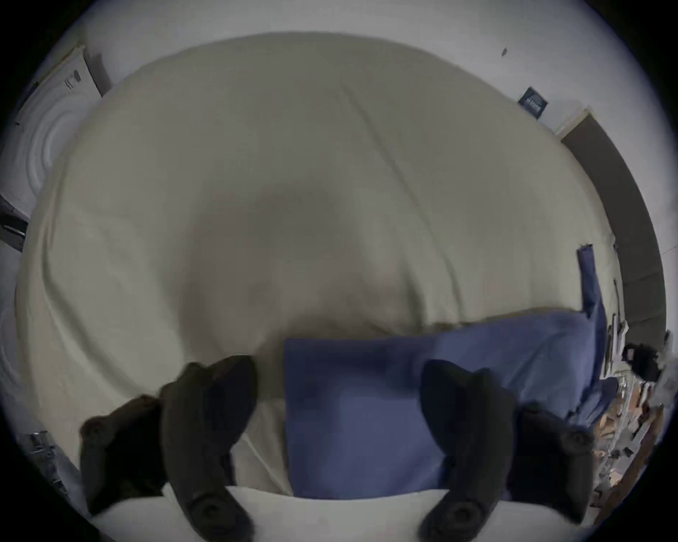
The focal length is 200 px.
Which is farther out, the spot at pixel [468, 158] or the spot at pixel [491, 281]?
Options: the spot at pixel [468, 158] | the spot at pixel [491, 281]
the spot at pixel [468, 158]
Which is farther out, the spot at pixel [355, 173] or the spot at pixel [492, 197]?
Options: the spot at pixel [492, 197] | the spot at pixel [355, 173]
the spot at pixel [492, 197]
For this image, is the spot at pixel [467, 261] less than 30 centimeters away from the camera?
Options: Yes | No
Yes
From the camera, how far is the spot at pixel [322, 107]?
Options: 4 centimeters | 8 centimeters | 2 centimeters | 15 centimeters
15 centimeters
